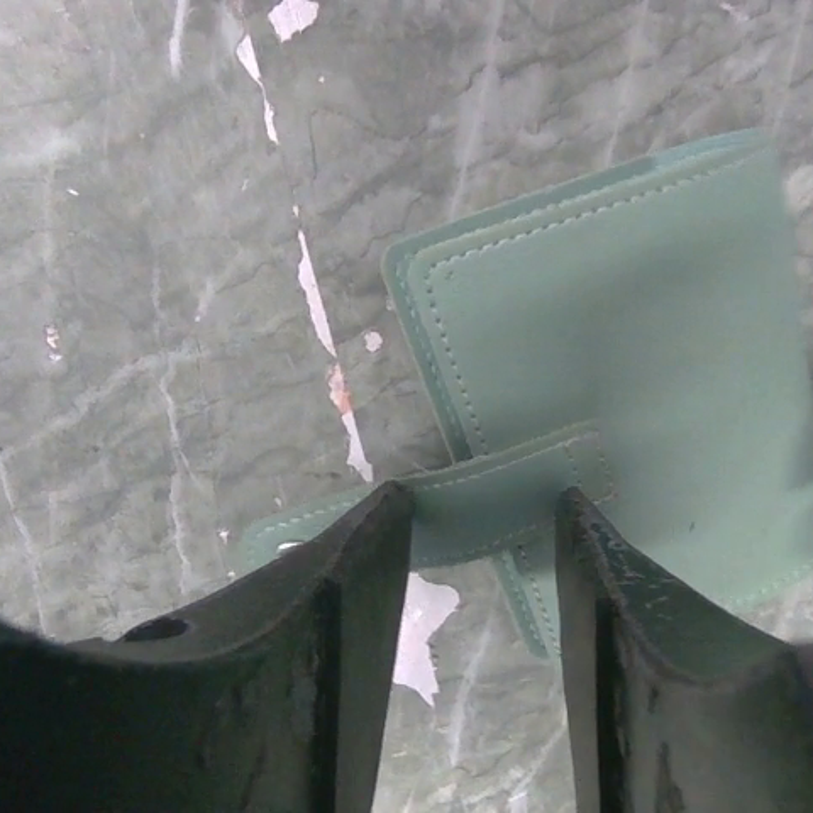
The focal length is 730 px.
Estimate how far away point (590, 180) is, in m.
0.150
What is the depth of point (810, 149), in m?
0.159
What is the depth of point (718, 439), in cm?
17.3
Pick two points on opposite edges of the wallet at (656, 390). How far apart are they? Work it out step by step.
True size ≈ 8.8 cm
Edge pixels: (443, 436), (806, 358)
Size in pixels = √((806 − 443)² + (436 − 358)²) = 371 px
